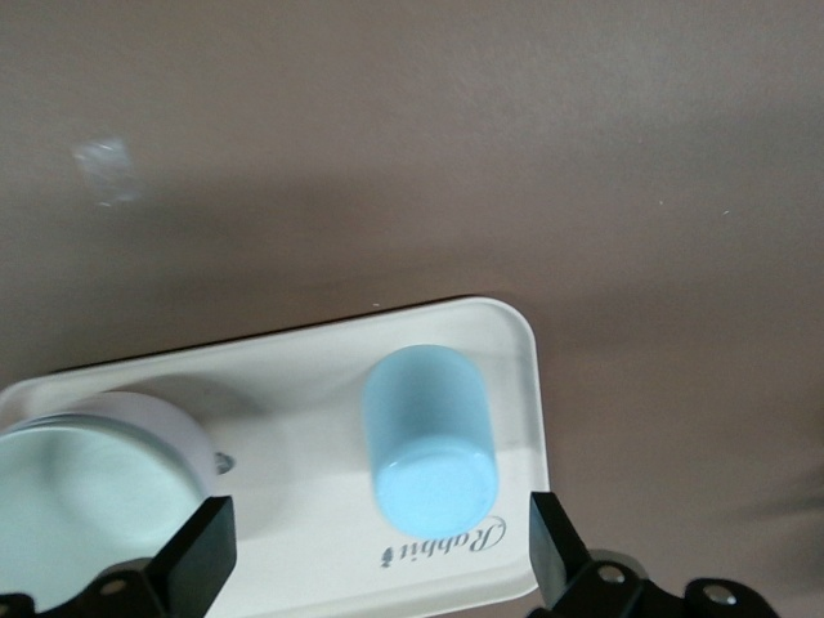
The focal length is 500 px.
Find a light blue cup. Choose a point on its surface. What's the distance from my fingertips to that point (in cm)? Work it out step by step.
Where the fingertips would meet: at (384, 503), depth ≈ 16.4 cm
Light blue cup: at (428, 428), depth ≈ 21.9 cm
Ahead = object depth − fingertip depth = 21.9 − 16.4 = 5.5 cm
Right of the fingertips ≈ 1.6 cm
Down from the fingertips ≈ -1.2 cm
Total distance = √(ahead² + right² + down²) = √(5.5² + 1.6² + (-1.2)²) = 5.9 cm
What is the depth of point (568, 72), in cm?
25.0
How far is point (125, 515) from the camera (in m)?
0.29
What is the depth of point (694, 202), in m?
0.28
